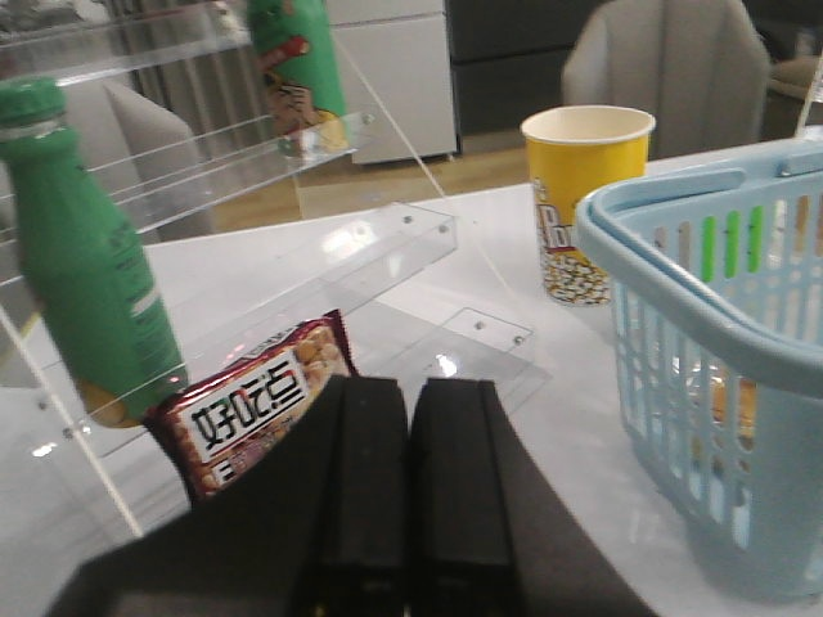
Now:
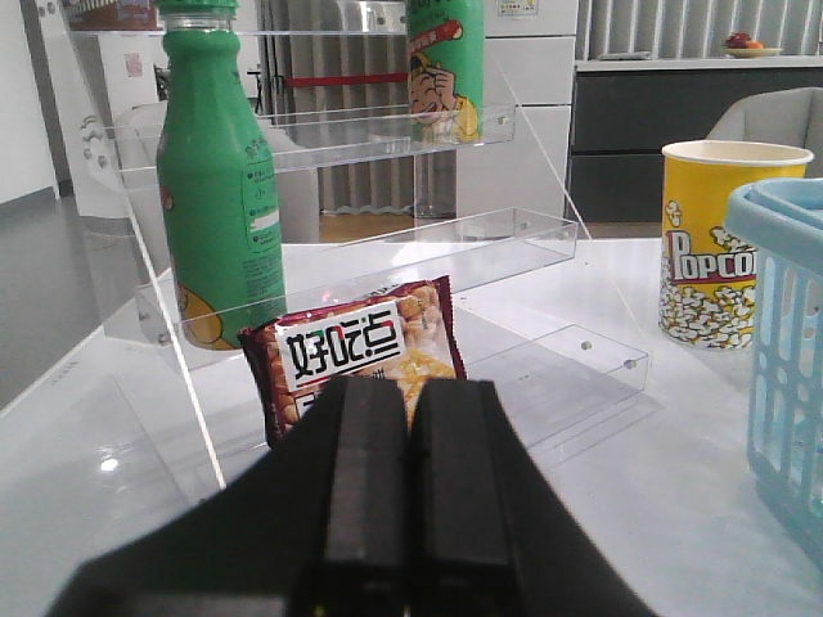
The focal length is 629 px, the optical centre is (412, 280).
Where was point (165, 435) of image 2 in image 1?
[88, 495]
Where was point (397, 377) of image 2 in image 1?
hidden
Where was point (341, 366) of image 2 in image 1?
[250, 426]
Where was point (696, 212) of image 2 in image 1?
[558, 189]
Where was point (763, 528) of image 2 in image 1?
[637, 487]
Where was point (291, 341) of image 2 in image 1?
[196, 417]
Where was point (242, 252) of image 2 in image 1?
[129, 337]
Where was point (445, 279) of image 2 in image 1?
[336, 313]
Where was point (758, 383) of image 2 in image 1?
[621, 365]
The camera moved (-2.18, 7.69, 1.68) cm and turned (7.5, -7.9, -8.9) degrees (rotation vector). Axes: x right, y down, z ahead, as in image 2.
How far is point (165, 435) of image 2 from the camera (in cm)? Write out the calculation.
Match in image 1: (88, 495)
Lens distortion: small
Without the rotation = (88, 495) rotated by (-7.5, 7.9, 8.9) degrees = (144, 528)
Disparity in y = 528 - 435 = 93 px
Pixels from centre = 528 - 280 = 248 px
Depth = (focal length * move down - pixels from centre * move ahead) / disparity = (629 * 7.69 - 248 * 1.68) / 93 = (4837.01 - 416.64) / 93 = 4420.37 / 93 = 47.5 cm
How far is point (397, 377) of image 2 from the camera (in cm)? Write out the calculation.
Match in image 1: hidden, so can't triangulate
Estimated depth ≈ 38.6 cm
